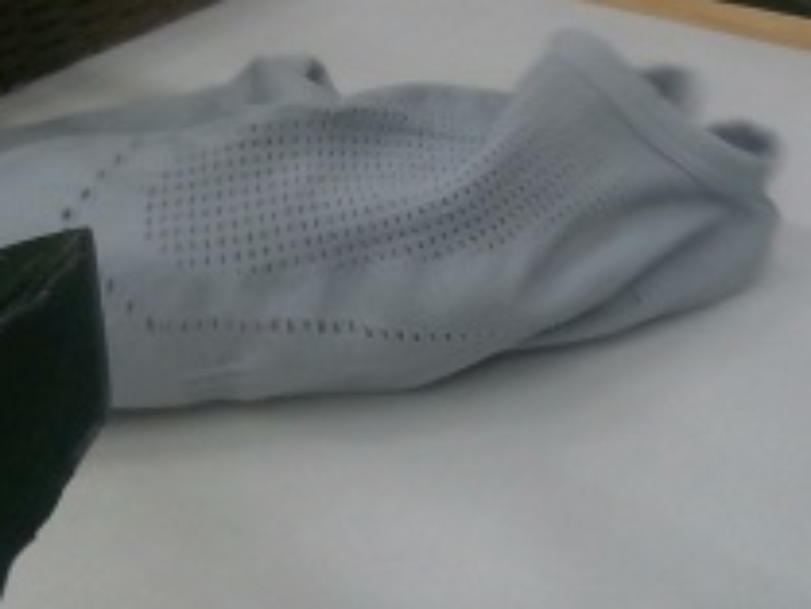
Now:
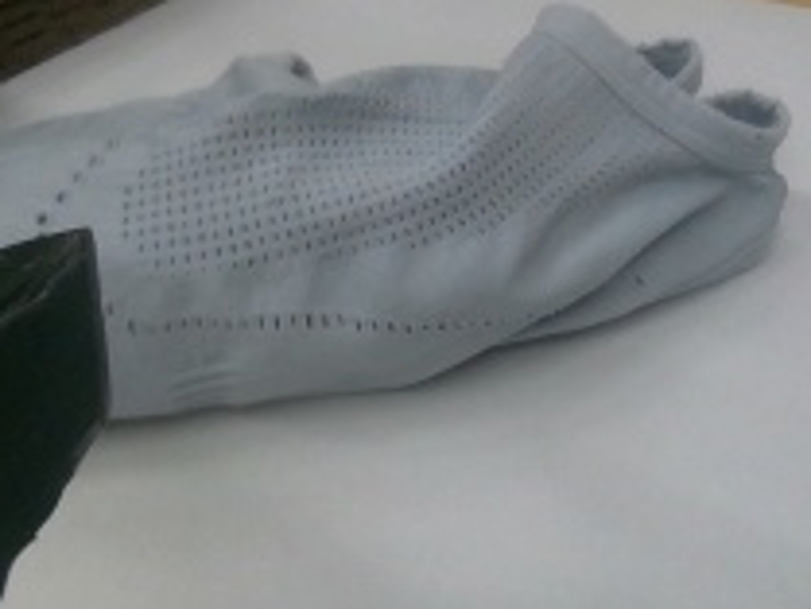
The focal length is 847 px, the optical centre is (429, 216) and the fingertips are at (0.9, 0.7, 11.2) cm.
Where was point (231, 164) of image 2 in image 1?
[252, 171]
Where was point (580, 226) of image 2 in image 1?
[585, 245]
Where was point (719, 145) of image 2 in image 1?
[718, 171]
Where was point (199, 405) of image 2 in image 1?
[208, 399]
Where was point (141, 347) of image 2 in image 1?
[157, 343]
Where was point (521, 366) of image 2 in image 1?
[523, 374]
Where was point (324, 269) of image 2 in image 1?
[338, 277]
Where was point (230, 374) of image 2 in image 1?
[241, 373]
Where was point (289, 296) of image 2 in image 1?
[303, 302]
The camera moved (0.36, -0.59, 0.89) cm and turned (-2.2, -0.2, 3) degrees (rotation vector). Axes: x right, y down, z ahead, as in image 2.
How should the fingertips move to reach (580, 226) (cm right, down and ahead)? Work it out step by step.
Match in image 1: (585, 245)
Lens distortion: small
With the camera's turn undone = (585, 245) rotated by (2.2, 0.2, -3) degrees = (588, 204)
Shift in y = 204 - 226 = -22 px
Pixels from centre = 204 - 216 = -12 px
Depth = (focal length × move down - pixels from centre × move ahead) / shift = (847 × (-0.59) - (-12) × 0.89) / (-22) = (-499.73 - (-10.68)) / (-22) = -489.05 / (-22) = 22.2 cm
Right of the camera = (x - centre x) × depth / focal length = (580 - 429) × 22.2 / 847 = 4.0 cm
Down from the camera = (y - centre y) × depth / focal length = (226 - 216) × 22.2 / 847 = 0.3 cm
Offset = (right, down, depth) - fingertips = (4.0, 0.3, 22.2) - (0.9, 0.7, 11.2) = (3.1, -0.4, 11.0) cm
Is that point where the fingertips would close? no
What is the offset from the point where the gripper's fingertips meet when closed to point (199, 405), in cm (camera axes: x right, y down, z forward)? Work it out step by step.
Match in image 1: (208, 399)
Lens distortion: small
With the camera's turn undone = (208, 399) rotated by (2.2, 0.2, -3) degrees = (222, 376)
Shift in y = 376 - 405 = -29 px
Pixels from centre = 376 - 216 = 160 px
Depth = (focal length × move down - pixels from centre × move ahead) / shift = (847 × (-0.59) - 160 × 0.89) / (-29) = (-499.73 - 142.4) / (-29) = -642.13 / (-29) = 22.1 cm
Right of the camera = (x - centre x) × depth / focal length = (199 - 429) × 22.1 / 847 = -6.0 cm
Down from the camera = (y - centre y) × depth / focal length = (405 - 216) × 22.1 / 847 = 4.9 cm
Offset = (right, down, depth) - fingertips = (-6.0, 4.9, 22.1) - (0.9, 0.7, 11.2) = (-6.9, 4.2, 10.9) cm
Is that point where the fingertips would close? no
